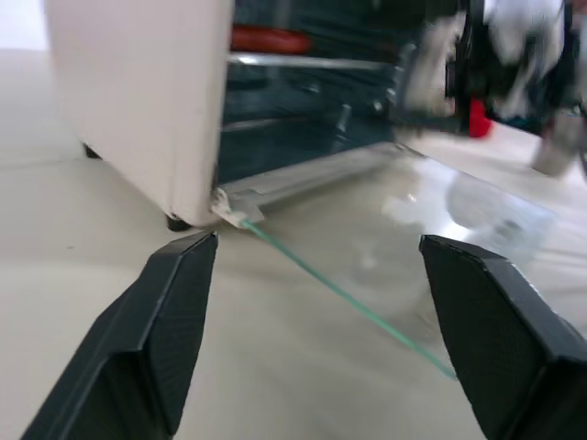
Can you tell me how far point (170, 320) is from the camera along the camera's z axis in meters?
0.066

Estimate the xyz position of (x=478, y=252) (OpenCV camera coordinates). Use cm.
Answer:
(4.2, 0.7, 8.2)

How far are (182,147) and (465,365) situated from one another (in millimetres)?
178

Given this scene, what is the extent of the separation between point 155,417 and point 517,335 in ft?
0.217

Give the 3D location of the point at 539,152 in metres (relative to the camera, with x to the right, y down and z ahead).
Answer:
(0.377, -0.106, 0.547)

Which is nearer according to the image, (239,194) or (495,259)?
(495,259)

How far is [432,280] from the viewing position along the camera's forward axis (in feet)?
0.314

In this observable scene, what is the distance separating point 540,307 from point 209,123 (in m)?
0.167

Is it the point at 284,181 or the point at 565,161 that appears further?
the point at 565,161

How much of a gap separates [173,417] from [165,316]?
0.021 metres

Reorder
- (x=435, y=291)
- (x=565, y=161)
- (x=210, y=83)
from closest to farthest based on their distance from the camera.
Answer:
(x=435, y=291) → (x=210, y=83) → (x=565, y=161)

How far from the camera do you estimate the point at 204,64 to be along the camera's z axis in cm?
17.4

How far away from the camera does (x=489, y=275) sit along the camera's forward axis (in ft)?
0.237

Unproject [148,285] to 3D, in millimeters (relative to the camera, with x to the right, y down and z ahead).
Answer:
(-28, 12, 68)

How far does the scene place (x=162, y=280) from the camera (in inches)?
2.73

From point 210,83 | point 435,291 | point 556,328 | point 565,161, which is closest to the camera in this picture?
point 556,328

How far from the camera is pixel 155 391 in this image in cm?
6.2

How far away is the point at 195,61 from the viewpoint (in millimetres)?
177

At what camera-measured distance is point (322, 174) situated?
267 millimetres

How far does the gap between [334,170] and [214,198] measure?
107mm

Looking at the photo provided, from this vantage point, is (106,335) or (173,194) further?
(173,194)

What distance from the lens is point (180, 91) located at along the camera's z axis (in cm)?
19.1
